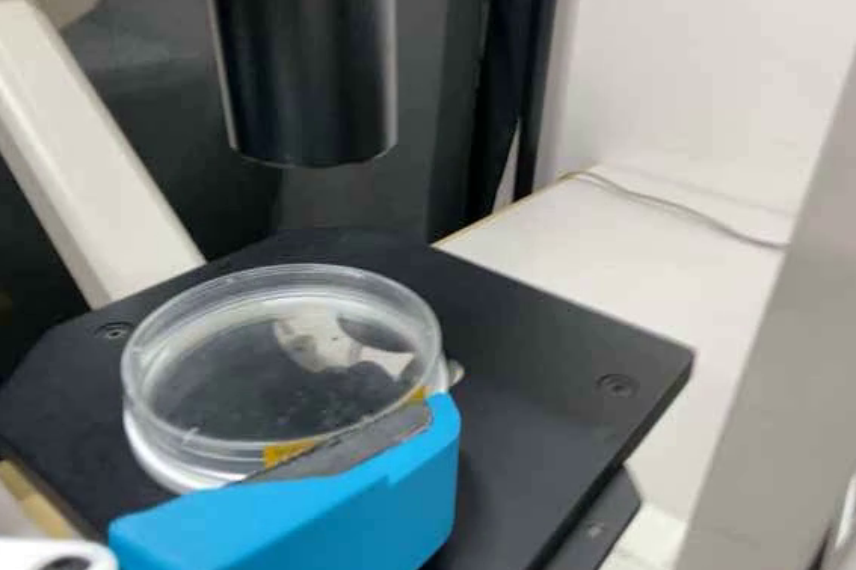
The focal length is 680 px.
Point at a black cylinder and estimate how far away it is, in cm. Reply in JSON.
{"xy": [304, 30], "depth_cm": 15.4}
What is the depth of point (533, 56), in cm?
86.9
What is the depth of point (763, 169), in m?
0.819
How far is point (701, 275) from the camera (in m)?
0.721
